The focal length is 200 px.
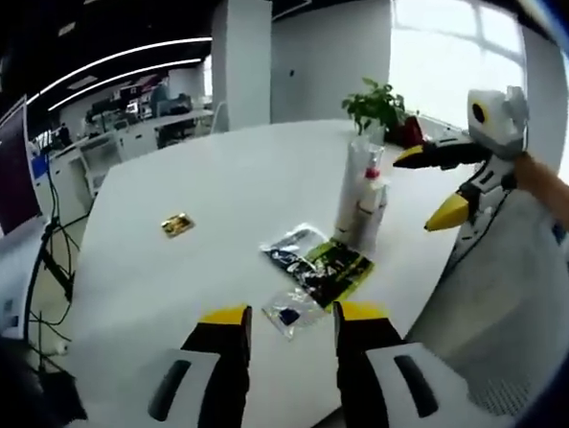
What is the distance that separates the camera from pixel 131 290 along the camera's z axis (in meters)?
0.25

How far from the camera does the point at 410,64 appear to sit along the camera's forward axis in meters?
1.53

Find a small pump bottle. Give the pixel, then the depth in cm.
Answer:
(371, 202), 28.7 cm

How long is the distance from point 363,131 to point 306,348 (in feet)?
3.52

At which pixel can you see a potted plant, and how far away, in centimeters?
(376, 106), 84.9 centimeters

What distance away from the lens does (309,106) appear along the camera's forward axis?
2999mm

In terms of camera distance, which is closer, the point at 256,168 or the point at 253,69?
the point at 256,168

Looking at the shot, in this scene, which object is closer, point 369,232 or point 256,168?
point 369,232

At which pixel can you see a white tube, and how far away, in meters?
[354, 185], 0.283 meters

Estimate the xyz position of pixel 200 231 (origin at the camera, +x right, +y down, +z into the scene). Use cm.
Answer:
(-16.7, 3.6, 37.9)

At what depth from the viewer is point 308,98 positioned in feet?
9.61

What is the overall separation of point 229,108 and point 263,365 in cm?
299.5

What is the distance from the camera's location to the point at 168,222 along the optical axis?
0.40 meters

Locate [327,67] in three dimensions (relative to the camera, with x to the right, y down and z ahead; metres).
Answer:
(0.624, -2.177, 2.412)

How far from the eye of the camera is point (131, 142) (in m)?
1.64

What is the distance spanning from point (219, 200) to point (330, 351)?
0.40 meters

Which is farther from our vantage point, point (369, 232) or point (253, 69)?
point (253, 69)

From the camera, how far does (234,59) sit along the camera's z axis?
7.040ft

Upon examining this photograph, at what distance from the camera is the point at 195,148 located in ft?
2.78

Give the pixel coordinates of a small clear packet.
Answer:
(290, 315)

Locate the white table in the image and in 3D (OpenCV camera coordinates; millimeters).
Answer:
(218,190), at (-173, -61, 515)

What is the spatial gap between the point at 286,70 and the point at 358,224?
3703mm
